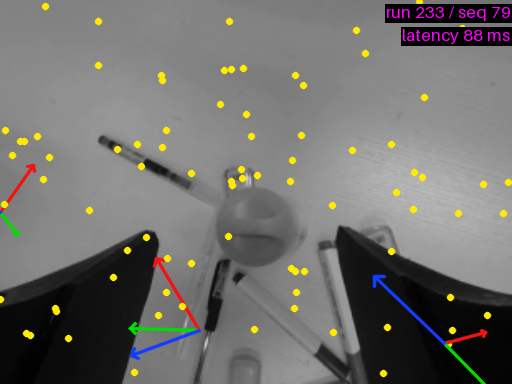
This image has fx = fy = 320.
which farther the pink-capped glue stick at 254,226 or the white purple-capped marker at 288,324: The white purple-capped marker
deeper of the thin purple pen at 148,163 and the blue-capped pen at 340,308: The thin purple pen
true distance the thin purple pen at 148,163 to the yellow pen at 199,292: 13.0 cm
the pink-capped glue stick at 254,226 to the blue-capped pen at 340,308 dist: 14.8 cm
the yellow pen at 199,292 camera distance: 28.6 cm
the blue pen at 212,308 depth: 27.9 cm
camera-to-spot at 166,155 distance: 30.6 cm
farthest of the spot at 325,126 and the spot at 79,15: The spot at 79,15
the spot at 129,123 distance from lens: 31.6 cm
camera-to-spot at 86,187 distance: 31.9 cm
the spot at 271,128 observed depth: 28.9 cm
